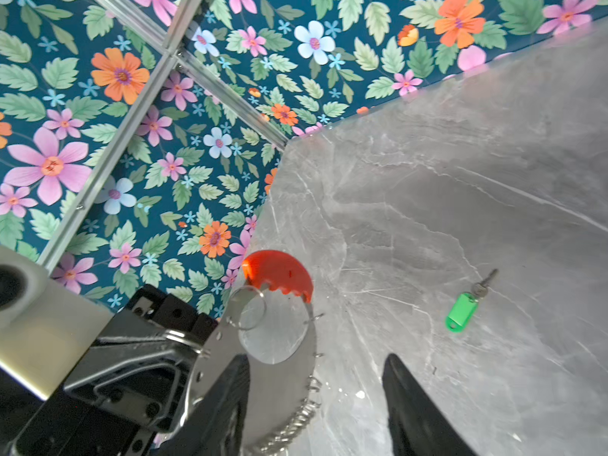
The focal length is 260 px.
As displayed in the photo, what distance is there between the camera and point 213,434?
67 millimetres

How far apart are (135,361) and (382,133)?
53.8 cm

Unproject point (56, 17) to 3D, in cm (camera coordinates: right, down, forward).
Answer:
(-53.1, -42.4, 55.7)

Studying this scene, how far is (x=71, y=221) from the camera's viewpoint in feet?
1.853

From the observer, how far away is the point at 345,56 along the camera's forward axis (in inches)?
20.79

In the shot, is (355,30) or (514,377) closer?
(514,377)

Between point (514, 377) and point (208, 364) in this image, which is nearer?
point (208, 364)

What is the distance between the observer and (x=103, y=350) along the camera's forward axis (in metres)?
0.146

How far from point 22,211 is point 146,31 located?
0.473 m

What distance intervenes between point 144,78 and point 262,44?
327 mm

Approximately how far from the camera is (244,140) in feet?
2.761

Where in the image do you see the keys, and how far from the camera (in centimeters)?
(462, 312), 30.7 centimeters

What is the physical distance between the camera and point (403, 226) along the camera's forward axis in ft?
1.358

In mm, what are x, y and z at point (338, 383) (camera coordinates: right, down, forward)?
(53, 222, 395)

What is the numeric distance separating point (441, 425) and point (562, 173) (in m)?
0.363

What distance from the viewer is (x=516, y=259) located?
28.8cm

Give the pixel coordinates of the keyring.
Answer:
(278, 388)

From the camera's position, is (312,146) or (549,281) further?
(312,146)

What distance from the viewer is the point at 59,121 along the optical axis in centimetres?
56.9
